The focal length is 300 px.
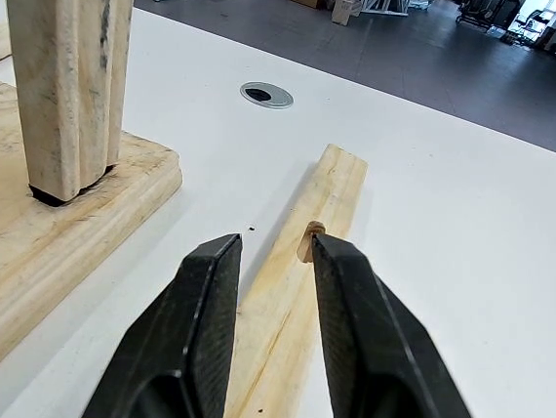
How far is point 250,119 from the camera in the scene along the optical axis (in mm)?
282

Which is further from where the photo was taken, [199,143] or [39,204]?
[199,143]

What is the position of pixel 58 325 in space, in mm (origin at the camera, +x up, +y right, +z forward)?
(-49, -92, 122)

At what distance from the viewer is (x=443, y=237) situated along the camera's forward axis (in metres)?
0.22

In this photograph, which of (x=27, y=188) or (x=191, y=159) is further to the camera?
(x=191, y=159)

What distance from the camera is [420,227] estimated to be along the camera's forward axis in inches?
8.68

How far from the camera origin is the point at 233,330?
3.58 inches

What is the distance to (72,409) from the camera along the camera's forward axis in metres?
0.10

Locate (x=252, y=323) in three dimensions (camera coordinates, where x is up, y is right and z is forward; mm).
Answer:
(-47, -11, 120)

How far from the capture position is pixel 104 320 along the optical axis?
12.7 centimetres

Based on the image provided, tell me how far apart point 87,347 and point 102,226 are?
0.05 metres

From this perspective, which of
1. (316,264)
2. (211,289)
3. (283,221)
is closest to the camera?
(211,289)

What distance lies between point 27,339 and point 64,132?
83mm

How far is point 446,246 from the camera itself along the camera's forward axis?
210 mm

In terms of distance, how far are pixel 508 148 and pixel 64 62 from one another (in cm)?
43.3

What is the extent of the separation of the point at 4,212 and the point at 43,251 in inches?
1.17

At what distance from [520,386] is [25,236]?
9.44 inches

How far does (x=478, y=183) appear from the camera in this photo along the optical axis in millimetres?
286

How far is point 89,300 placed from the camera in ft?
0.43

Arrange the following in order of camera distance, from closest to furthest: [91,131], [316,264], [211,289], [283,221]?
[211,289]
[316,264]
[91,131]
[283,221]

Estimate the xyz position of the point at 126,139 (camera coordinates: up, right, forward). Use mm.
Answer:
(41, -89, 178)

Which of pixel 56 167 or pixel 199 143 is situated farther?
pixel 199 143

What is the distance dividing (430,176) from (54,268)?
0.935ft
